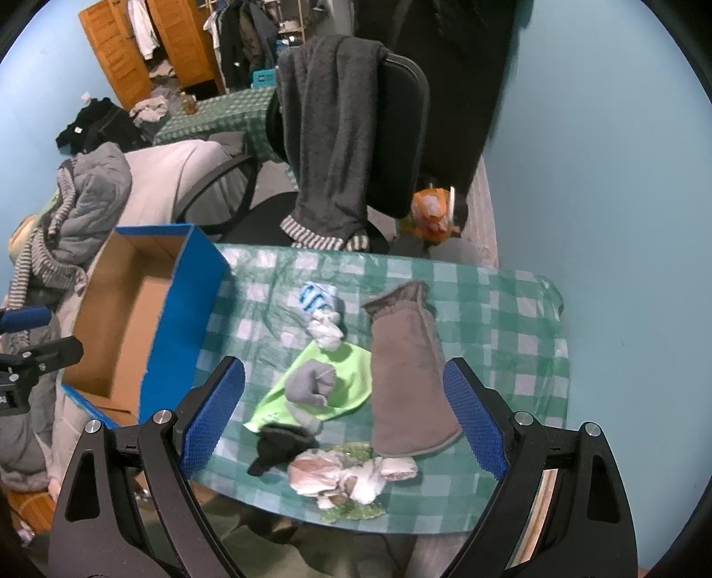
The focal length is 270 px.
Input: Which of the balled grey sock at x=311, y=384 or the dark grey garment at x=338, y=133 is the shorter distance from the camera? Reply in plain English.
Output: From the camera's viewpoint, the closer of the balled grey sock at x=311, y=384 and the dark grey garment at x=338, y=133 is the balled grey sock.
Input: Which of the table at x=503, y=311 or the black sock at x=278, y=449 is the shorter distance from the camera? Reply in plain English.
Output: From the camera's viewpoint, the closer of the table at x=503, y=311 and the black sock at x=278, y=449 is the black sock.
Input: Which of the surface at x=258, y=122 or the surface at x=340, y=63 is the shorter distance from the camera? Reply in plain English.
Output: From the camera's viewpoint, the closer of the surface at x=258, y=122 and the surface at x=340, y=63 is the surface at x=340, y=63.
Input: Which of the surface at x=234, y=260 or the surface at x=353, y=371 is the shorter distance from the camera? Reply in plain English.
Output: From the camera's viewpoint, the closer of the surface at x=234, y=260 and the surface at x=353, y=371 is the surface at x=353, y=371.
Input: Which of the surface at x=411, y=84 or the surface at x=549, y=327 is the shorter distance from the camera? Reply in plain English.
Output: From the camera's viewpoint, the closer of the surface at x=411, y=84 and the surface at x=549, y=327 is the surface at x=549, y=327.
Input: How far from the camera would you say the surface at x=301, y=339 is (cm)? Reply in plain English.
Output: The range from the camera to the surface at x=301, y=339 is 36.9 cm.
